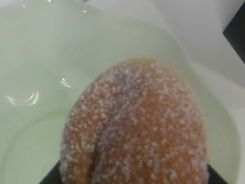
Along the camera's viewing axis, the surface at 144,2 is 0.269 m out.
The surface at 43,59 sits 0.230 m from the camera.
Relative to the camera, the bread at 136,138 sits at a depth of 0.092 m.
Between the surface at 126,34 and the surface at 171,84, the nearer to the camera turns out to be the surface at 171,84.
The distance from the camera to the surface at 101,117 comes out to 0.102 m.
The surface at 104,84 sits 0.108 m from the camera.
